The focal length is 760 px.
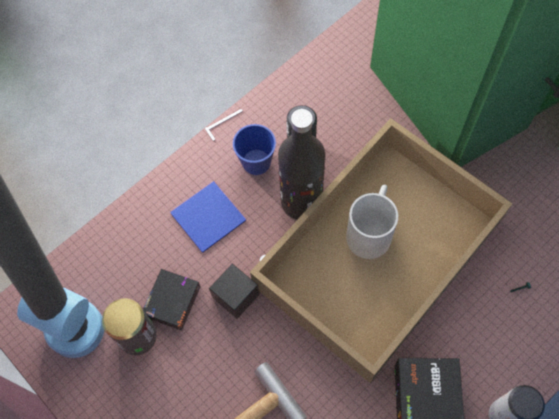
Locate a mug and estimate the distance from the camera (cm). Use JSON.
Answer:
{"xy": [372, 222], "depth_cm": 136.0}

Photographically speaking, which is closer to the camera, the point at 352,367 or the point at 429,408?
the point at 429,408

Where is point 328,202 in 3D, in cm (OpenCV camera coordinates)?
(8.6, -1.2, 134.2)

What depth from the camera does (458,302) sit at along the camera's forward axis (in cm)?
130.5

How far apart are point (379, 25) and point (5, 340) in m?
0.852

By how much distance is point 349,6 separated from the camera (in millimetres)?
2481

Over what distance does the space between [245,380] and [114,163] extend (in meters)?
1.182

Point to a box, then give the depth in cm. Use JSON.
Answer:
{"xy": [171, 299], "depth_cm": 129.1}

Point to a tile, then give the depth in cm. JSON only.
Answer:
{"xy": [208, 216], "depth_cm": 137.2}

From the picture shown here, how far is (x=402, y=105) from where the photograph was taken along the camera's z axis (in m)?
1.446

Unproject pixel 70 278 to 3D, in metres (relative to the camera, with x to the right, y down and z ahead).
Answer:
(-0.367, 0.121, 1.341)

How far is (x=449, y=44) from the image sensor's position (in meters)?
1.168

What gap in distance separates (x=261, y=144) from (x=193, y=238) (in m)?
0.216

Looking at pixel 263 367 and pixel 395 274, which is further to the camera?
pixel 395 274

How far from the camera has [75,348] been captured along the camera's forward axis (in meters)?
1.256

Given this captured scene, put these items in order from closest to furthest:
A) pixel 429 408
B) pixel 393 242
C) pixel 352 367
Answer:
pixel 429 408, pixel 352 367, pixel 393 242

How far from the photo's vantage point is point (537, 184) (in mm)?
1388

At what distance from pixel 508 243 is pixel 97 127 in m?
1.410

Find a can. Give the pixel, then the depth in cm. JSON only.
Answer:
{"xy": [518, 404], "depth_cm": 110.6}

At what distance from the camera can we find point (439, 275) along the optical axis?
1322 millimetres

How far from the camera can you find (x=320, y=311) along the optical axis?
1.302 meters
